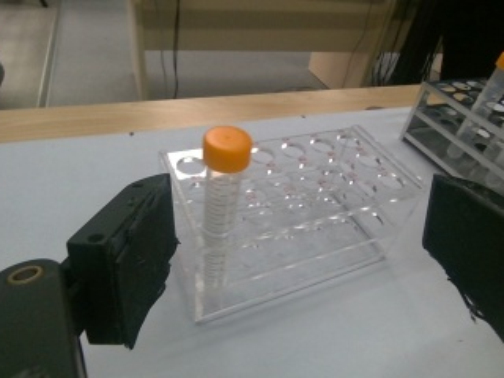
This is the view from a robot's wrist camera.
How about the orange cap at [226, 144], does it exceed 0.3 inches across?
[A] Yes
[B] No
Answer: [A] Yes
Estimate the camera's range to the orange cap at [226, 144].
[A] 11 inches
[B] 8 inches
[C] 6 inches
[D] 16 inches
Answer: [C] 6 inches
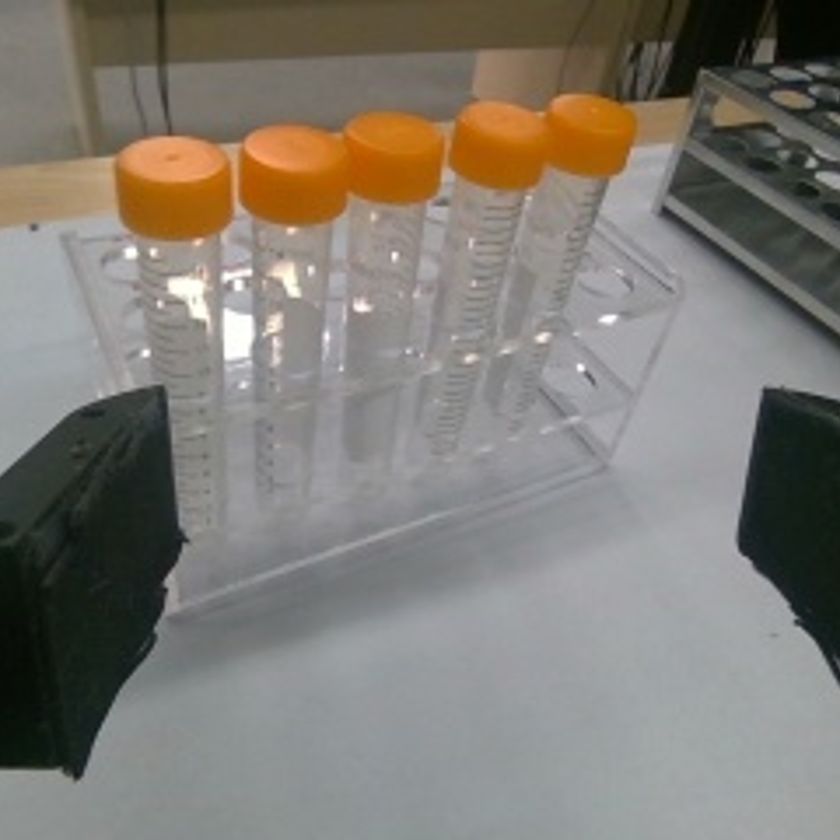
Estimate the camera's range to the orange cap at [292, 162].
[A] 10 inches
[B] 19 inches
[C] 5 inches
Answer: [C] 5 inches
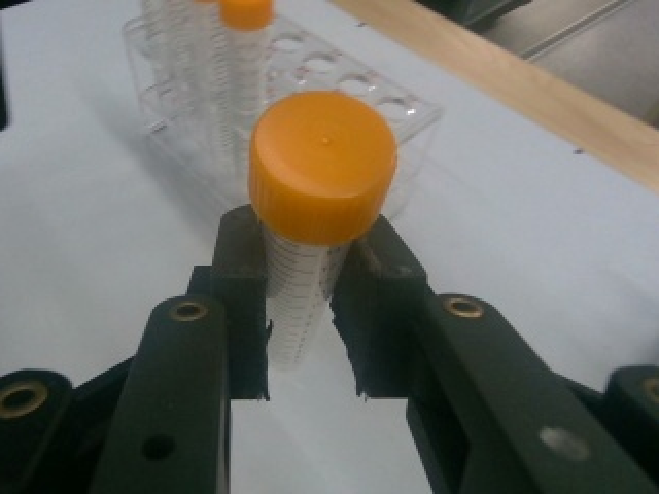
Estimate the camera's range to the orange cap at [324, 138].
[A] 2 inches
[B] 5 inches
[C] 1 inch
Answer: [A] 2 inches
